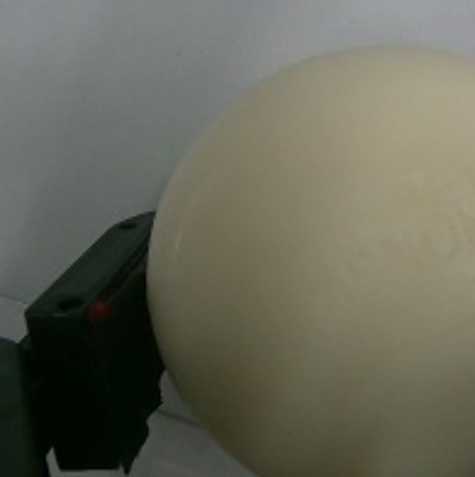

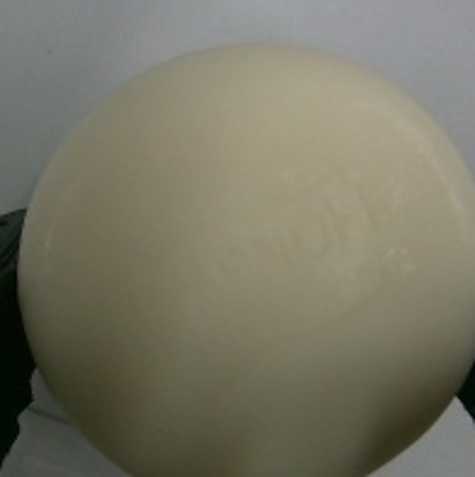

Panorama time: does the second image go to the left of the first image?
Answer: no
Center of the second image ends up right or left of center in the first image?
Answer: right
